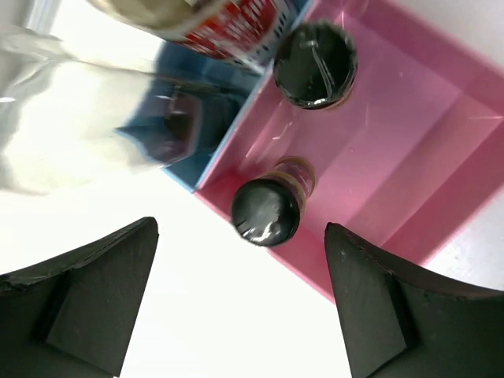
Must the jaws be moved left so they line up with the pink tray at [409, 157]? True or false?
False
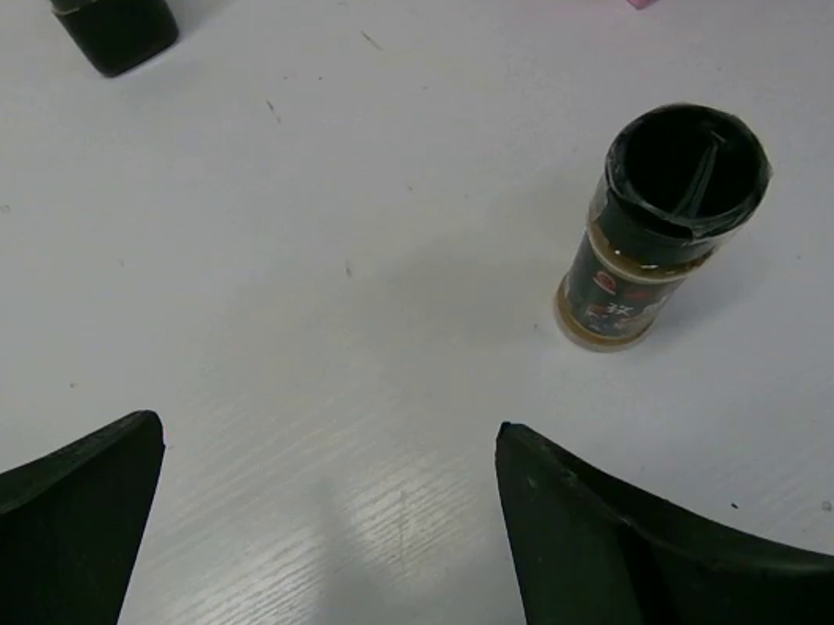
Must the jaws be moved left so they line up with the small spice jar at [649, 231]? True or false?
False
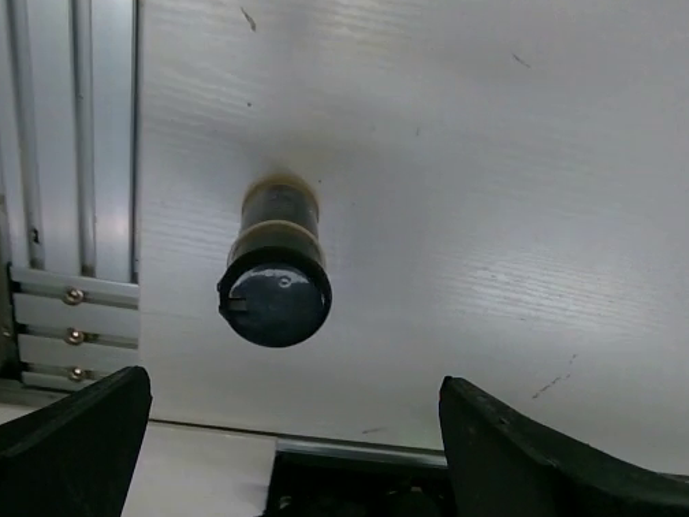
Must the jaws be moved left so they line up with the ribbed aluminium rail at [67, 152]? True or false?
True
